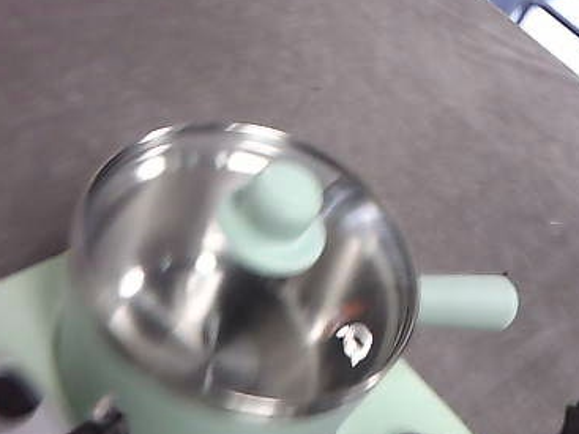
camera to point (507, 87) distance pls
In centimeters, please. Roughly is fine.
80
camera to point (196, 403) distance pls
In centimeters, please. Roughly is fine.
27
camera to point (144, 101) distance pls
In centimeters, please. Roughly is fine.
59
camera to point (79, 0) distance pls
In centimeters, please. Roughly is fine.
65
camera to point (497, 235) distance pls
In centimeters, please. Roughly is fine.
62
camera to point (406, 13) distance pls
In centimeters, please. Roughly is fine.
84
